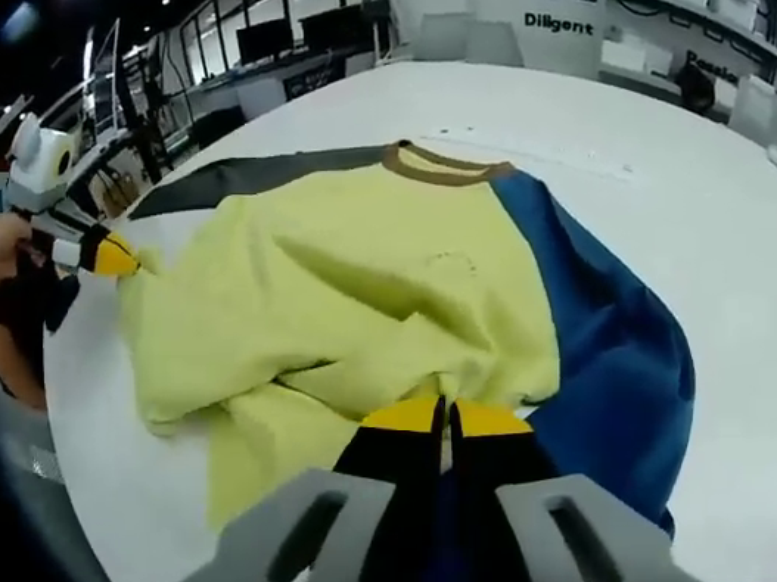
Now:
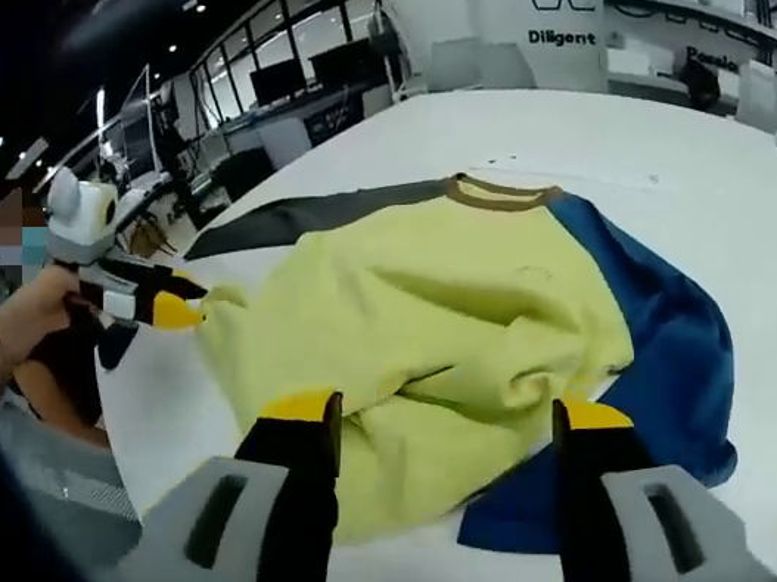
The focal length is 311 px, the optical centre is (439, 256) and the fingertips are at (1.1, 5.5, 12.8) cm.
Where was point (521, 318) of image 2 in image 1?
[419, 313]
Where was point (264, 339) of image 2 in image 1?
[169, 308]
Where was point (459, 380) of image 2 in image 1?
[339, 379]
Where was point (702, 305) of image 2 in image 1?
[663, 327]
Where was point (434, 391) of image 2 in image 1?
[310, 387]
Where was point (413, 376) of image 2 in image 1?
[289, 367]
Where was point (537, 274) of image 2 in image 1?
[458, 263]
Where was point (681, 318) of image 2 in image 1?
[633, 344]
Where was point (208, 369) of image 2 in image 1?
[123, 334]
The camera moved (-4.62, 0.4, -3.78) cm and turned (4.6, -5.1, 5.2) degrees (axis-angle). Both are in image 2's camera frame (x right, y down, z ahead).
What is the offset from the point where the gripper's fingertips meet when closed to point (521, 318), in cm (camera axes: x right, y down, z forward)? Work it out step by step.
In image 1: (419, 313)
Lens distortion: small
Corrected for the turn = (419, 313) rotated by (-4.6, 5.1, -5.2) degrees = (453, 340)
Disparity in x = 453 − 521 = -68 px
Pixels from centre = 453 − 439 = 14 px
Depth = (focal length × move right − pixels from centre × move ahead) ÷ disparity = (311 × (-4.62) − 14 × (-3.78)) ÷ (-68) = (-1436.82 − (-52.92)) ÷ (-68) = -1383.9 ÷ (-68) = 20.4 cm
Right of the camera ≈ 5.6 cm
Down from the camera ≈ 4.2 cm
Offset = (right, down, depth) − fingertips = (5.6, 4.2, 20.4) − (1.1, 5.5, 12.8) = (4.5, -1.3, 7.6) cm
Between the fingers? no
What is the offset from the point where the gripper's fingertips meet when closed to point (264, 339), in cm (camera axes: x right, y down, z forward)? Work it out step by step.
In image 1: (169, 308)
Lens distortion: too large to triangulate
Estimated depth ≈ 23.1 cm
Right of the camera ≈ -15.1 cm
Down from the camera ≈ 7.1 cm
Offset = (right, down, depth) − fingertips = (-15.1, 7.1, 23.1) − (1.1, 5.5, 12.8) = (-16.2, 1.6, 10.3) cm
Between the fingers? no
